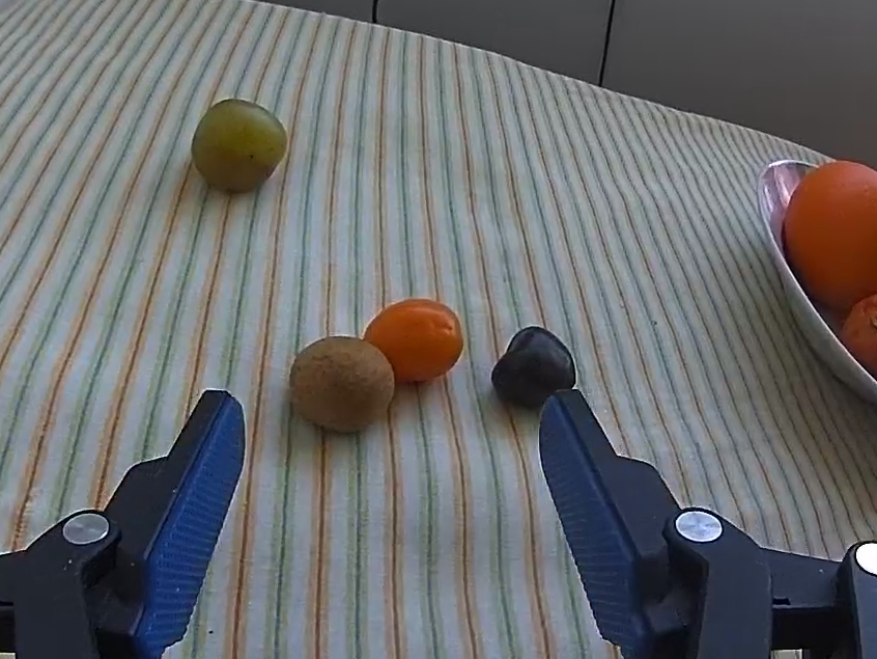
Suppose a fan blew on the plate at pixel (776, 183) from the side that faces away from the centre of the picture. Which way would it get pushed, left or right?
left
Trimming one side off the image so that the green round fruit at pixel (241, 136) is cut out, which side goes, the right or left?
left
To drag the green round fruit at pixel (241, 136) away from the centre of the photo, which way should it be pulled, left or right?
left
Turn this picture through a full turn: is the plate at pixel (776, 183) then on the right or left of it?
right
